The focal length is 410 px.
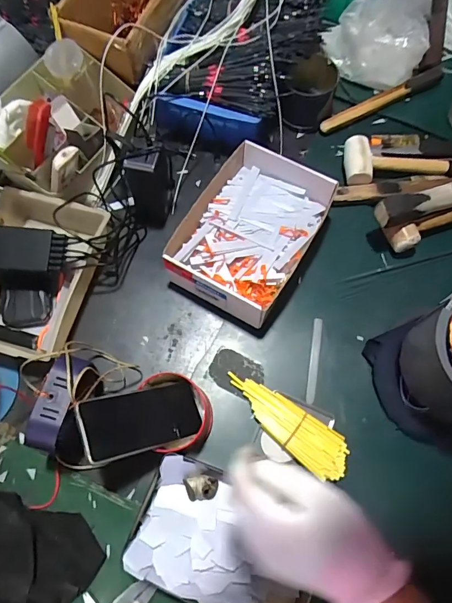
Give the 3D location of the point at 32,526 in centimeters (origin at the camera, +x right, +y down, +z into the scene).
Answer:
(-25.2, 29.4, 50.6)

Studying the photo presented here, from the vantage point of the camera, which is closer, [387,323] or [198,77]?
[387,323]

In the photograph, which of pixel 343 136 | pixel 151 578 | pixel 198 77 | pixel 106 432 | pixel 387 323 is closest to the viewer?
pixel 151 578

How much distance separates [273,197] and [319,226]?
89 mm

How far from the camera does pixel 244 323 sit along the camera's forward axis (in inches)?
24.72

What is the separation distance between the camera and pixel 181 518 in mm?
494

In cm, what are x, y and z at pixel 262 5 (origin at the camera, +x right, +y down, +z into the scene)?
(6.2, -50.1, 72.6)

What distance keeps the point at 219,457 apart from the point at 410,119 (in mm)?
706

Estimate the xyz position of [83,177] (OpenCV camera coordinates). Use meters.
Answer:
(-0.230, -0.199, 0.665)

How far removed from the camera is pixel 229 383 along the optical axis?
59.6 centimetres

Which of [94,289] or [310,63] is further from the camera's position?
[310,63]

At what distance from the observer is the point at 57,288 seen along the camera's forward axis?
630mm

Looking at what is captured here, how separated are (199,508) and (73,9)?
0.856 meters

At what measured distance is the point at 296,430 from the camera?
549mm

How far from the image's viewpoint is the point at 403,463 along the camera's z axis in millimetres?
575

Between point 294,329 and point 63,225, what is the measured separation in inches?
16.25

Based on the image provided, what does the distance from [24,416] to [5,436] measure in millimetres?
36

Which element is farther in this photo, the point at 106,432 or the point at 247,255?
the point at 247,255

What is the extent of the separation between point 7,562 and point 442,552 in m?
0.578

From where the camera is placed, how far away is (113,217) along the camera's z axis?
0.695 meters

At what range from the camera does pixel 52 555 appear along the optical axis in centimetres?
48.4

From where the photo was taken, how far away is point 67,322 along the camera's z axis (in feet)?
1.976

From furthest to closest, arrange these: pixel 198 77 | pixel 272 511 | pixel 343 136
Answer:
pixel 343 136, pixel 198 77, pixel 272 511
